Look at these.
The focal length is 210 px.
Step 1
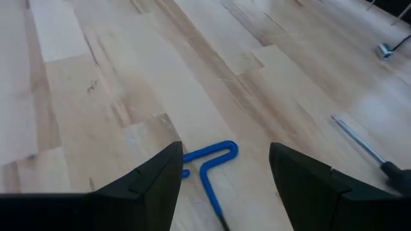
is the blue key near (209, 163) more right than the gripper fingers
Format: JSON {"result": false}
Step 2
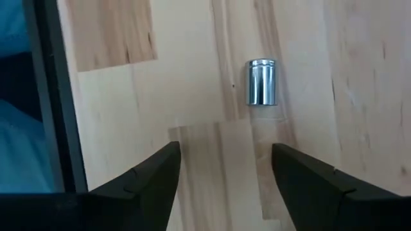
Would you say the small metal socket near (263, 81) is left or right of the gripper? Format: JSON {"result": "right"}
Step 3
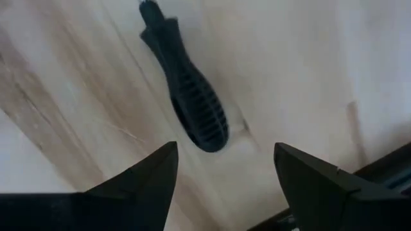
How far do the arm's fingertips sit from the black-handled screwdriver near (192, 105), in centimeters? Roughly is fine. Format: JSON {"result_cm": 3}
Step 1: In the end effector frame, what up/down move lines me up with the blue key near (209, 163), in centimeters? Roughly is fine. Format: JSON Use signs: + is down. {"down_cm": 4}
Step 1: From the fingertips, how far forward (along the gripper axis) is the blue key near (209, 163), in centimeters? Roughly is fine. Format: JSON {"result_cm": 5}
